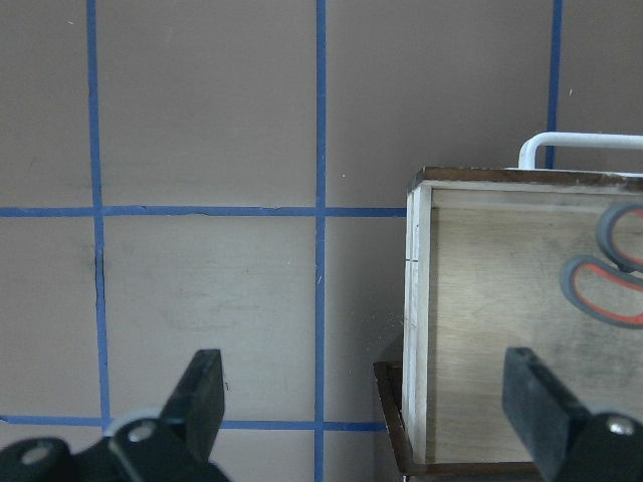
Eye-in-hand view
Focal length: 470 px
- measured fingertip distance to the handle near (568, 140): 0.29 metres
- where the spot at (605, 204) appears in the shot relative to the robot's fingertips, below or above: above
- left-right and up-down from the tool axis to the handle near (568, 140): 0.17 metres to the right and 0.07 metres up
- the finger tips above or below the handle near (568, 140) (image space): below
